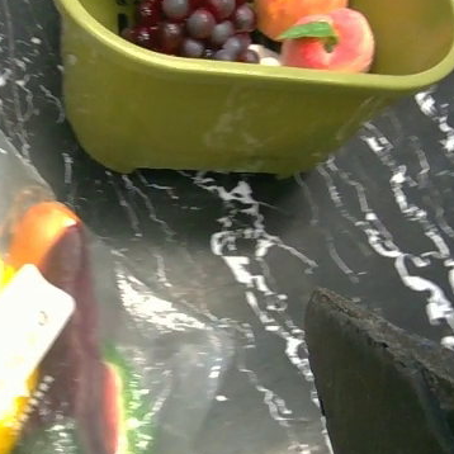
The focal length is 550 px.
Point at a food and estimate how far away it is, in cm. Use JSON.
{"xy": [329, 43], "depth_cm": 42.4}
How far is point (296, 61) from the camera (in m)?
0.432
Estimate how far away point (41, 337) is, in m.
0.296
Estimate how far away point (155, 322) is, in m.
0.405
